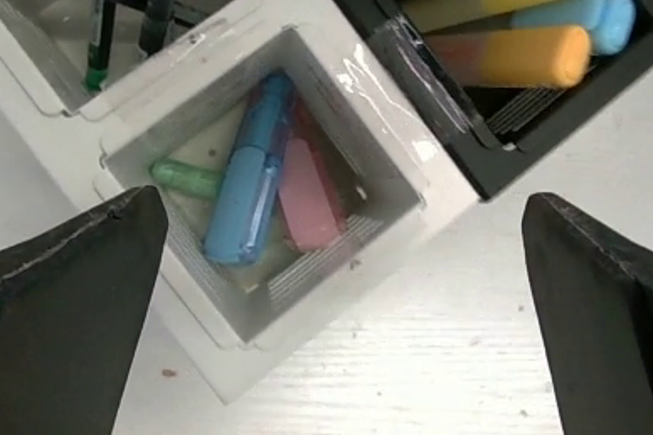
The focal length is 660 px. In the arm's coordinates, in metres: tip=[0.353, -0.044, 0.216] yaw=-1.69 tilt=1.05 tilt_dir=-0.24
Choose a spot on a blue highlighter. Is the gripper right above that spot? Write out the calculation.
Blue highlighter: at (236, 238)
Going straight down, the gripper lands at: (292, 216)
Gap right in the picture ≈ -0.023 m
Gap up in the picture ≈ -0.009 m
Picture right, in the arm's axes = (cos(yaw), sin(yaw)) = (cos(-1.69), sin(-1.69)) = (-0.119, -0.993)
Picture up, in the arm's axes = (-sin(yaw), cos(yaw)) = (0.993, -0.119)
Move = gap right · picture right + gap up · picture up = -0.023 · (-0.119, -0.993) + (-0.009) · (0.993, -0.119) = (-0.006, 0.024) m
New position = tip + move = (0.353, -0.044) + (-0.006, 0.024) = (0.347, -0.020) m
Distance to move = √((-0.006)² + 0.024²) = 0.025 m
Lined up (within 0.02 m)? 0.025 ≥ 0.02, so no
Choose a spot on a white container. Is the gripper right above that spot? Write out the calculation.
White container: at (15, 27)
Going straight down, the gripper lands at: (292, 216)
Gap right in the picture ≈ -0.099 m
Gap up in the picture ≈ 0.063 m
Picture right, in the arm's axes = (cos(yaw), sin(yaw)) = (cos(-1.69), sin(-1.69)) = (-0.119, -0.993)
Picture up, in the arm's axes = (-sin(yaw), cos(yaw)) = (0.993, -0.119)
Move = gap right · picture right + gap up · picture up = -0.099 · (-0.119, -0.993) + 0.063 · (0.993, -0.119) = (0.074, 0.091) m
New position = tip + move = (0.353, -0.044) + (0.074, 0.091) = (0.427, 0.047) m
Distance to move = √(0.074² + 0.091²) = 0.117 m
Lined up (within 0.02 m)? 0.117 ≥ 0.02, so no
